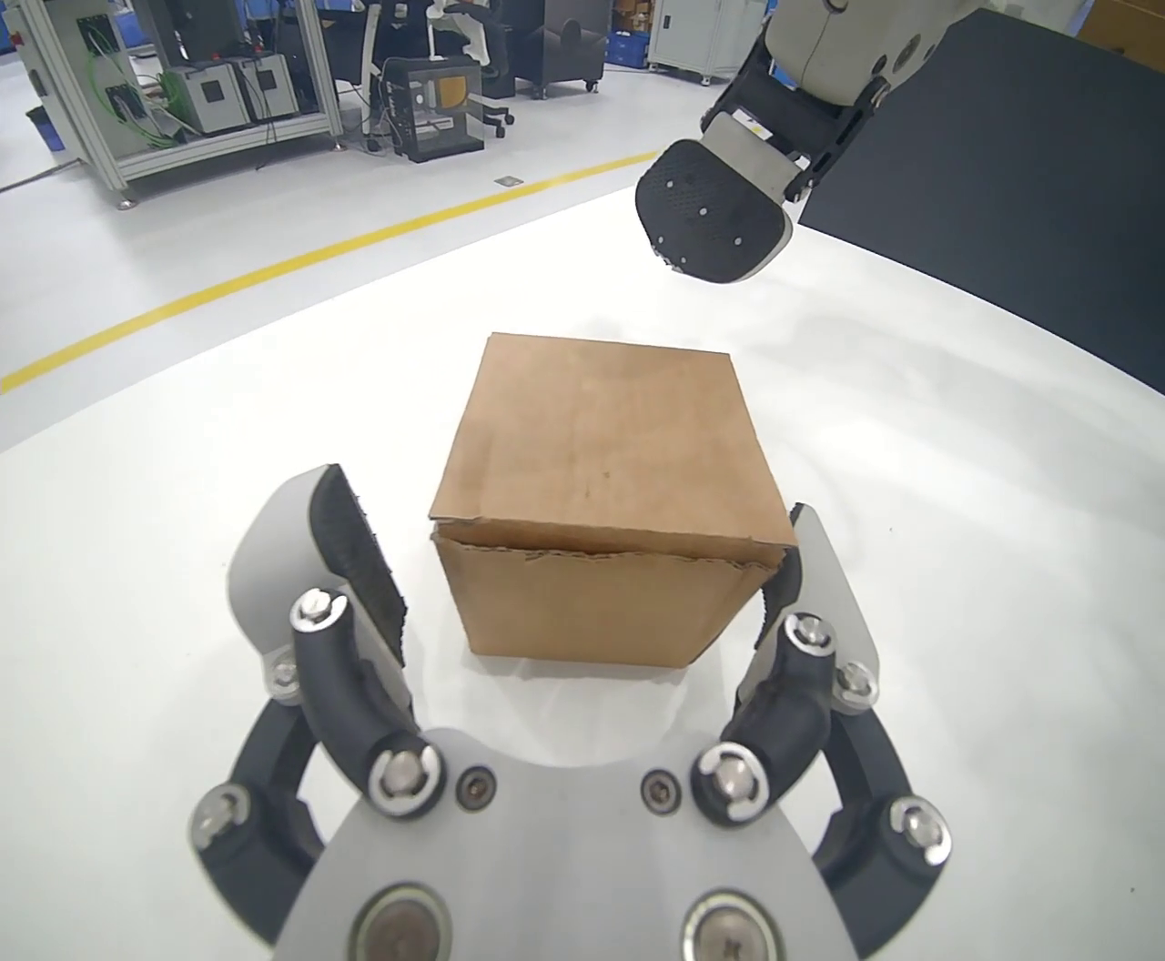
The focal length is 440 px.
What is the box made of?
Brown cardboard
Could you estimate how far the item at pixel x=605, y=496 is from the camera? In metres, please. Just the number.
0.10
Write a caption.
A robot gripper reaches around a cardboard box on a white surface.
How wide does the hand have to open to take the item at pixel x=605, y=496? In metres, please. Just the number.
0.08
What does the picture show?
A gripper's open fingers are on either side of a brown cardboard box on a white surface, with another robot arm nearby and lab equipment in the background.
